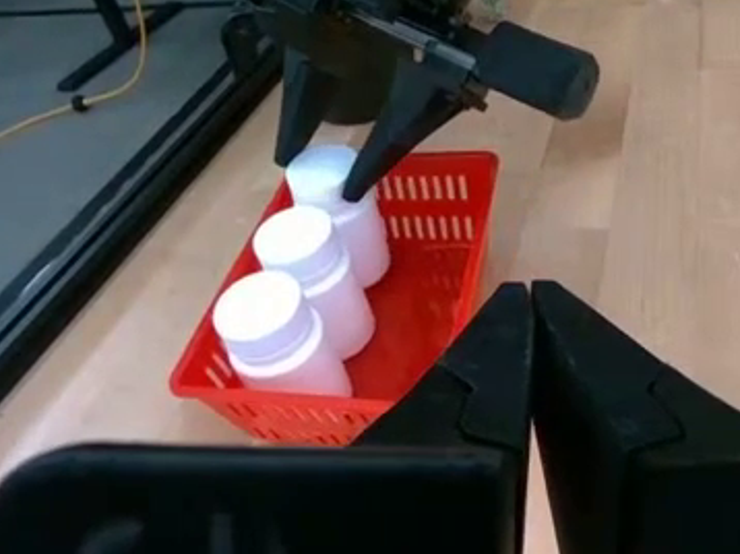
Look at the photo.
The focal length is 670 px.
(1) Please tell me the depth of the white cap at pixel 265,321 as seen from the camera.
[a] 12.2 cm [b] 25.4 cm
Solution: [b] 25.4 cm
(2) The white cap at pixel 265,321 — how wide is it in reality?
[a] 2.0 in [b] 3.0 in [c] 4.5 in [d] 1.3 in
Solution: [d] 1.3 in
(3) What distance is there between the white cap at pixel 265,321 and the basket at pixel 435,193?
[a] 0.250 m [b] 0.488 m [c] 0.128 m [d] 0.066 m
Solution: [c] 0.128 m
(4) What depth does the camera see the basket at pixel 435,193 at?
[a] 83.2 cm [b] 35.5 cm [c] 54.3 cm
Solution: [b] 35.5 cm
